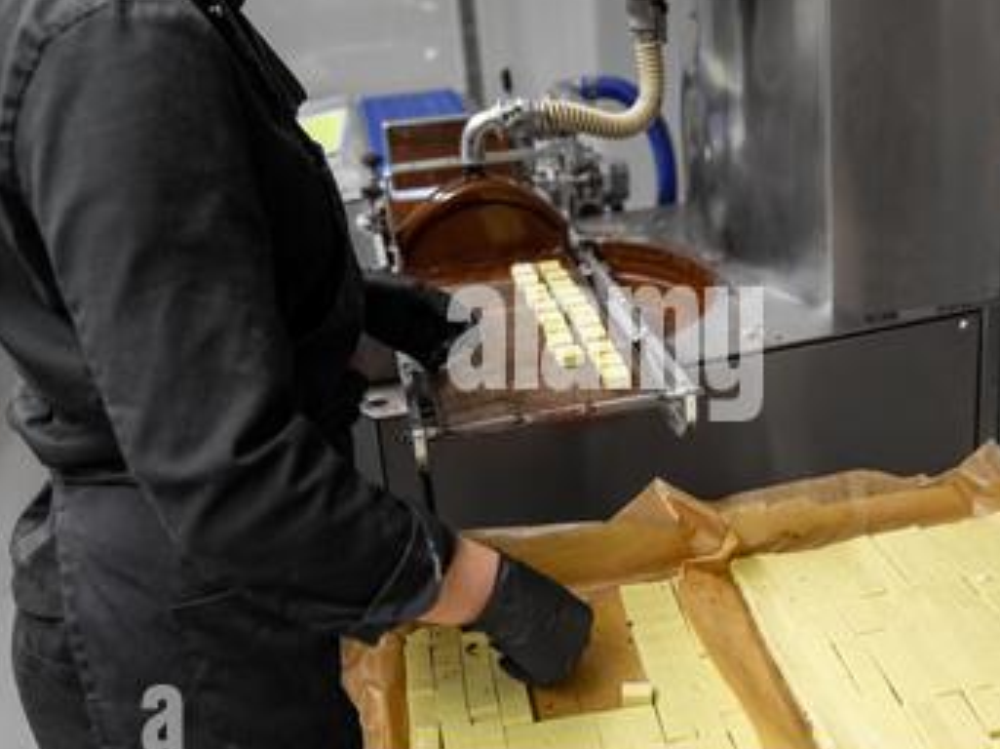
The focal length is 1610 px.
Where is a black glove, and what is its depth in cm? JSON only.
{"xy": [536, 627], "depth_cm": 136.0}
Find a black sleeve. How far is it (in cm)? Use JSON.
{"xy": [203, 326], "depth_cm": 118.8}
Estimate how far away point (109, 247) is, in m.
1.170
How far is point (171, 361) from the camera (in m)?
1.185
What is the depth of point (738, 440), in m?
1.847
